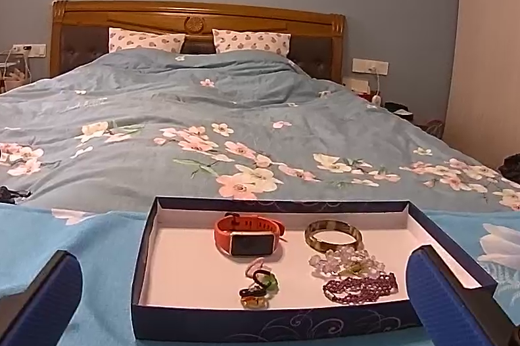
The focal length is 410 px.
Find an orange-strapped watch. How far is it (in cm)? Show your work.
Pixel: (240, 234)
Edges: (214, 235), (281, 235)
Size in the image = 281 − 214 = 67 px
True size ≈ 6.3 cm
Distance from the camera = focal length × true size ÷ size in the image = 410 × 6.3 ÷ 67 = 38.6 cm
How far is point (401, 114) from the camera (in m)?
2.461
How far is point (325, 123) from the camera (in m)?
1.362
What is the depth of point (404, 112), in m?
2.492
